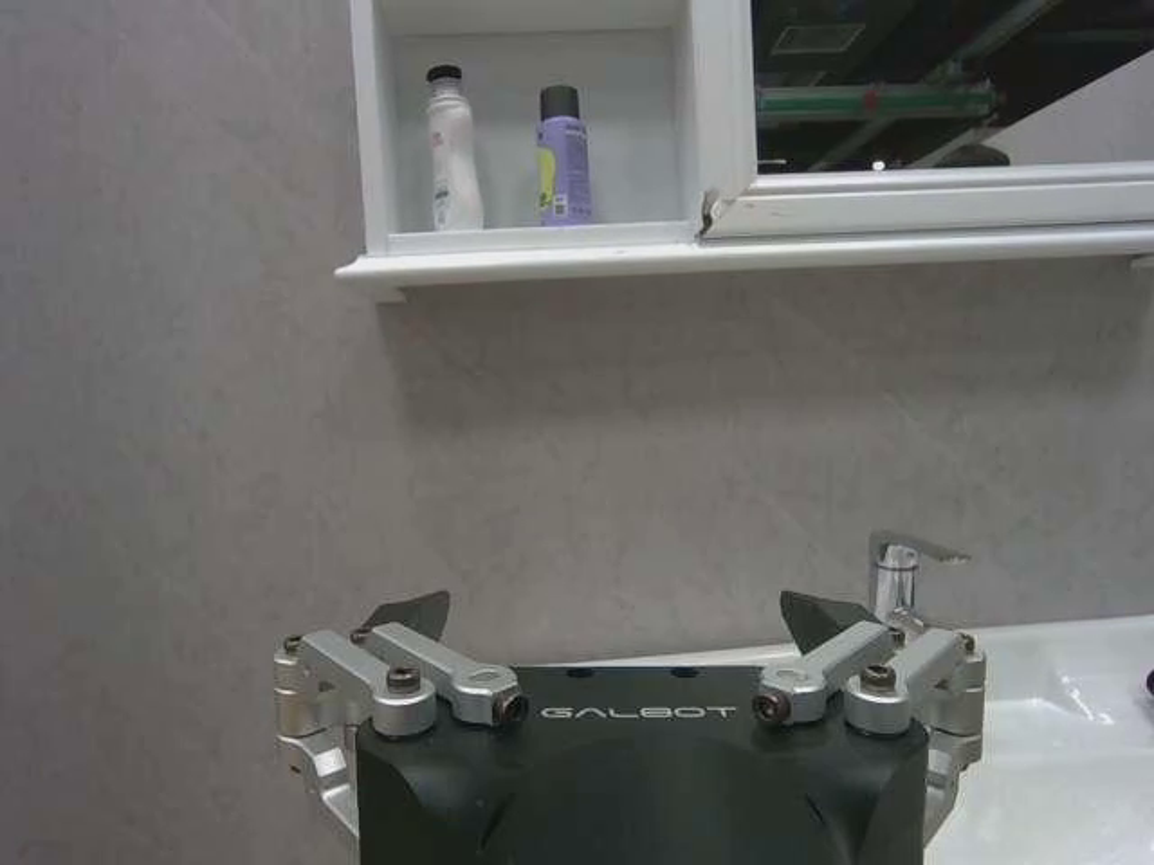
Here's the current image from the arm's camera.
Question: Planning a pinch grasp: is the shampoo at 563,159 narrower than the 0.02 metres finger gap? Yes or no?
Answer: No.

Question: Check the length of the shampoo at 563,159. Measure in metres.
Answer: 0.120

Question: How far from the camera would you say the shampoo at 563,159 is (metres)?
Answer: 0.597

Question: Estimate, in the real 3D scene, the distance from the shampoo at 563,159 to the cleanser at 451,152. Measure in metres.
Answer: 0.098

